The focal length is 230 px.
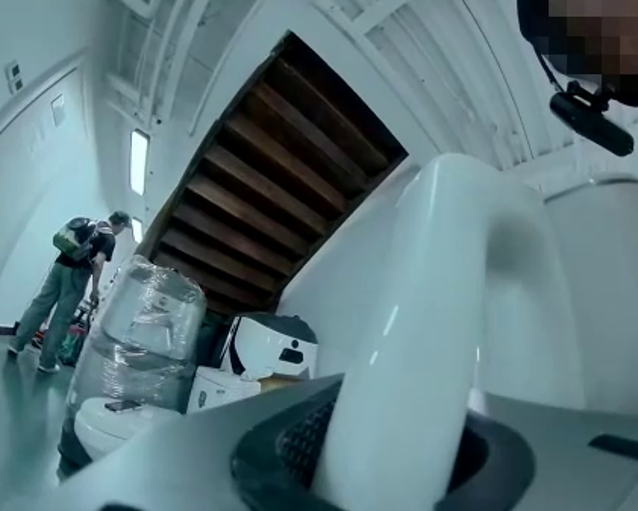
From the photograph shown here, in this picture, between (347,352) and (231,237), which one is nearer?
(347,352)

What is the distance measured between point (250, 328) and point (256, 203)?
1033 millimetres

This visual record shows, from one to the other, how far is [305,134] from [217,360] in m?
1.671

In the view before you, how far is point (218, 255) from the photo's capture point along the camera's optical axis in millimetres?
2154

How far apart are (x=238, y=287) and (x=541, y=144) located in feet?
10.468

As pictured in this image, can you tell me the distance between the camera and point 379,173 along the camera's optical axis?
5.993 feet

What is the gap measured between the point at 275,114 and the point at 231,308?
192.8 centimetres

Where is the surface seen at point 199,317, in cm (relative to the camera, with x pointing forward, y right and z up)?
(126.7, -69.0, -34.5)

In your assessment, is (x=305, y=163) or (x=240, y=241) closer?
(x=305, y=163)

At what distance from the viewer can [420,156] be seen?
1.568 metres

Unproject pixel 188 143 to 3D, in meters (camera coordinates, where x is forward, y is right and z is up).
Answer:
(2.094, -1.325, 1.084)

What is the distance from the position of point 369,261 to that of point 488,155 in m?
1.425

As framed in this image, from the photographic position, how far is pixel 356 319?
1.505 m

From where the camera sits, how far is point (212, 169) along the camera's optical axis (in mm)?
1698

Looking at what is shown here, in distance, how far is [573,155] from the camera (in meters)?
1.059

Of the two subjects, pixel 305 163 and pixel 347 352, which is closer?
pixel 347 352

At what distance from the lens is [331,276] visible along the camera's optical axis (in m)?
2.006

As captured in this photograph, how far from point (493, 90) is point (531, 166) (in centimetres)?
79.4

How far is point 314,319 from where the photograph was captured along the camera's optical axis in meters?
1.918

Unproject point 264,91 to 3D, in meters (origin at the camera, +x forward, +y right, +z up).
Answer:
(1.418, -0.422, 1.115)

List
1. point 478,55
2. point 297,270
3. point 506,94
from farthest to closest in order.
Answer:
point 297,270, point 506,94, point 478,55

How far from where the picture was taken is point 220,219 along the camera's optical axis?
6.510 ft

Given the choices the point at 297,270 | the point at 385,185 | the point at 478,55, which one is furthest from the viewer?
the point at 297,270
